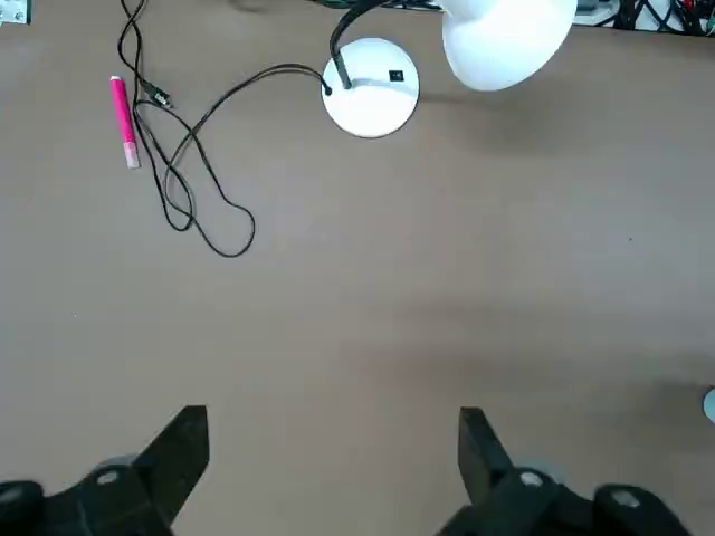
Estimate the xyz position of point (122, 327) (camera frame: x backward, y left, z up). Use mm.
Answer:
(-658, 362, -82)

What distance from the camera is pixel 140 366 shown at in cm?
66.0

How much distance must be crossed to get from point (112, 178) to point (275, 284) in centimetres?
29.4

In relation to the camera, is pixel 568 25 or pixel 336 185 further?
pixel 336 185

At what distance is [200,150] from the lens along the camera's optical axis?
64.3cm

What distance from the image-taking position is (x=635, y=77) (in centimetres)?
62.3

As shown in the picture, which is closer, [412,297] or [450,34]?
[450,34]

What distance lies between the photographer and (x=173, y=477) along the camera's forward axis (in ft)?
0.379

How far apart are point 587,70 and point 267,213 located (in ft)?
1.677

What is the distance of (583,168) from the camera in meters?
0.630

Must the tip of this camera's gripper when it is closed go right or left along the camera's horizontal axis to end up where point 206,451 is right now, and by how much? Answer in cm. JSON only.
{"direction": "left", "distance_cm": 4.1}

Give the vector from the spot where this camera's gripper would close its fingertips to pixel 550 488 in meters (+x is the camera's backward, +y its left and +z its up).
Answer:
(0.063, -0.050, 0.004)

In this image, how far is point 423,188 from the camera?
63.7 cm

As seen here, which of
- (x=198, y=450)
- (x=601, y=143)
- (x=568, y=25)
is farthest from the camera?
(x=601, y=143)

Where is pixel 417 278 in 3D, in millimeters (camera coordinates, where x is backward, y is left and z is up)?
(-643, -86, -6)

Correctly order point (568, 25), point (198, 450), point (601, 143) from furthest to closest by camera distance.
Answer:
point (601, 143) > point (568, 25) > point (198, 450)

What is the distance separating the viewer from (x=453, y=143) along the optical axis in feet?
2.079

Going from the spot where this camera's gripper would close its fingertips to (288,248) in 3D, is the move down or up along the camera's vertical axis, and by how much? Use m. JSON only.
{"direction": "up", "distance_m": 0.089}

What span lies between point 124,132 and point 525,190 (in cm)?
59.4

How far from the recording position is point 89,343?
66.0 centimetres

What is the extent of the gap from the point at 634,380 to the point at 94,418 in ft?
2.699

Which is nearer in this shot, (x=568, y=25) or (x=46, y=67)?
(x=568, y=25)

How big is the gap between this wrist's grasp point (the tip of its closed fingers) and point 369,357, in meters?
0.500

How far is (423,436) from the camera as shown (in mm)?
652

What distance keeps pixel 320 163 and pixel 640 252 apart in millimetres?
490

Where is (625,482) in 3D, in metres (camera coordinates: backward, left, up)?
(-0.648, -0.401, -0.315)

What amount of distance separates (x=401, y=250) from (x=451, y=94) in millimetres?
240
